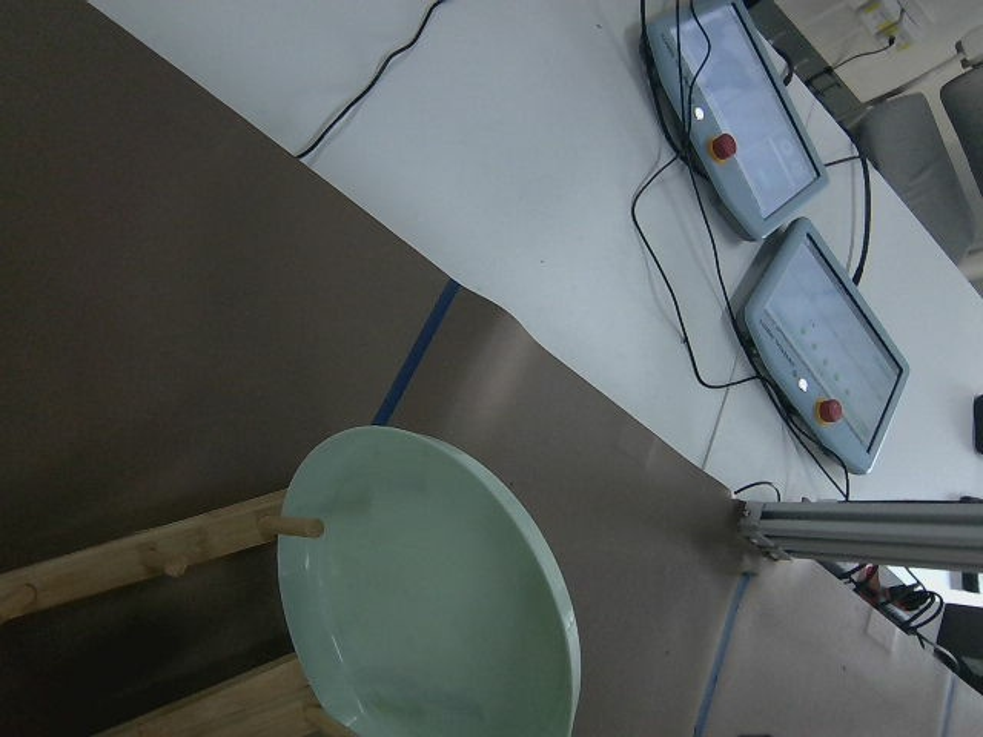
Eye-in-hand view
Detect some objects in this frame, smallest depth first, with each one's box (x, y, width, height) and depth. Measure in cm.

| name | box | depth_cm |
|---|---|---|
| light green plate | [278, 427, 303, 310] | 35.0 |
| gray chair | [851, 94, 124, 170] | 187.2 |

